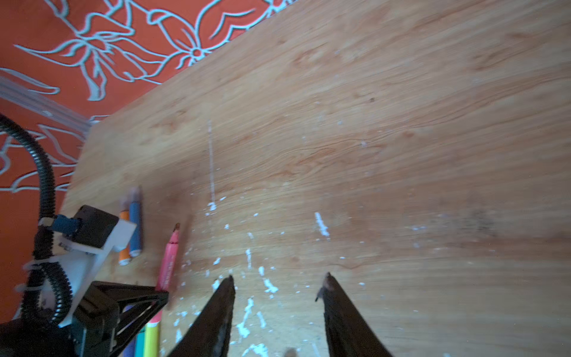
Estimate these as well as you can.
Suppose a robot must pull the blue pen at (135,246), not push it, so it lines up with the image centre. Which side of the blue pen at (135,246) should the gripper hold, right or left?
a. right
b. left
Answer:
a.
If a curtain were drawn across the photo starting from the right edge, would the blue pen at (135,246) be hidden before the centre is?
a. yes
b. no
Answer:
b.
